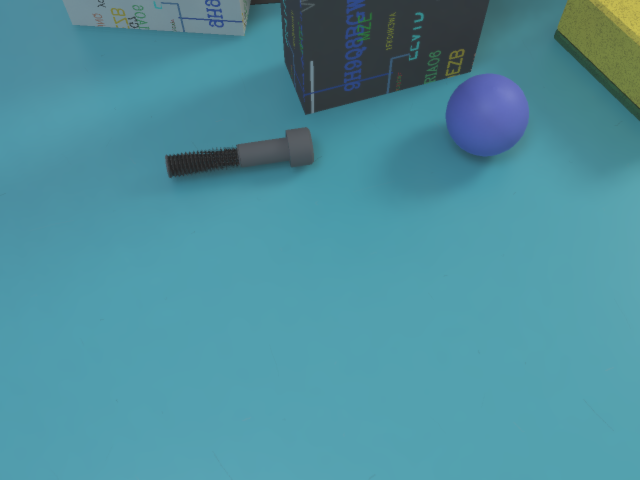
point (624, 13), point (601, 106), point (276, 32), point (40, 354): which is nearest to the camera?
point (40, 354)

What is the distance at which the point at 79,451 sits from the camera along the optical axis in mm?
303

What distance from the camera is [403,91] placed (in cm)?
39.1

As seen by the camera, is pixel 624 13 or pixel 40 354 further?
pixel 624 13

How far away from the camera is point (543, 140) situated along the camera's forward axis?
0.38m

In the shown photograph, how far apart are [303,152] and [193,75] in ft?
0.29

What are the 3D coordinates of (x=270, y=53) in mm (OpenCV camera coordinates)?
(-27, -103, 404)

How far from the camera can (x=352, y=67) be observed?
0.36 meters

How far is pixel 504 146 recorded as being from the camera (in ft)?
1.15

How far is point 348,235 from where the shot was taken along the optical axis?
0.35 meters

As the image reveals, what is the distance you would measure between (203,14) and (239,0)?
24 millimetres

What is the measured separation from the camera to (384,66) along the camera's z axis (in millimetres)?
369

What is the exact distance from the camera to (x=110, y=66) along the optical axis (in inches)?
15.78

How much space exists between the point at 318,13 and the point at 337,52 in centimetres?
2.9

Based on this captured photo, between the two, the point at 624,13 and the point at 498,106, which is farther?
the point at 624,13

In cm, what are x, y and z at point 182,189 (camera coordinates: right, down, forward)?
(-6.8, -2.5, 36.3)

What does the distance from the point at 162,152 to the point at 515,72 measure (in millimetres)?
193
